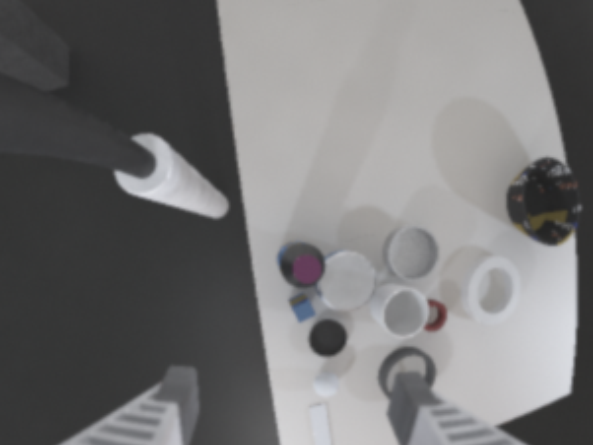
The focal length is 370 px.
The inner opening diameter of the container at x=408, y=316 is 0.064 m.
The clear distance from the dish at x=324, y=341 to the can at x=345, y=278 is 0.018 m.
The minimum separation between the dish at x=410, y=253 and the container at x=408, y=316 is 0.009 m.
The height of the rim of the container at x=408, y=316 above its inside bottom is 0.059 m.
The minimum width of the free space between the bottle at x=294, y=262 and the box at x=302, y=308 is 0.021 m.
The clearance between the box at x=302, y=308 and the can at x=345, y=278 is 0.017 m.
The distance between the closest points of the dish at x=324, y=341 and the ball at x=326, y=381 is 0.022 m.
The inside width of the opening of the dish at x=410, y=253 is 0.074 m.
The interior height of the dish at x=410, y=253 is 0.025 m.
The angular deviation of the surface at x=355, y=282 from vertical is 90°.
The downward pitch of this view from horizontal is 84°.
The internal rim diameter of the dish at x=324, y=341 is 0.053 m.
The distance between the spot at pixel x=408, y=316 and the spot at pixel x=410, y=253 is 0.094 m.
